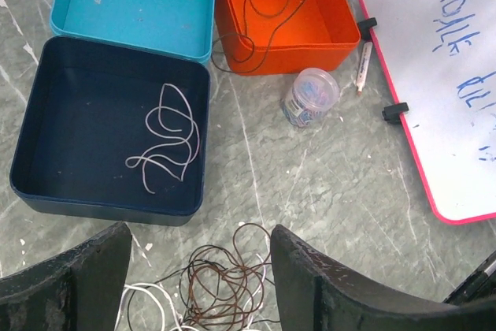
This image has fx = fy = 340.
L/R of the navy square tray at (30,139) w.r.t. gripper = Left
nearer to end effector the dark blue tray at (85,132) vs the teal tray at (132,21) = The dark blue tray
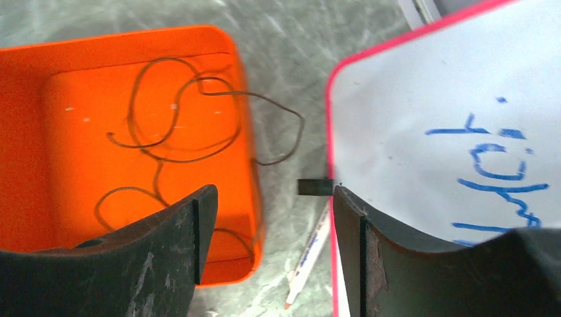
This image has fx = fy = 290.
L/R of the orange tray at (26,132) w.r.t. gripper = Left
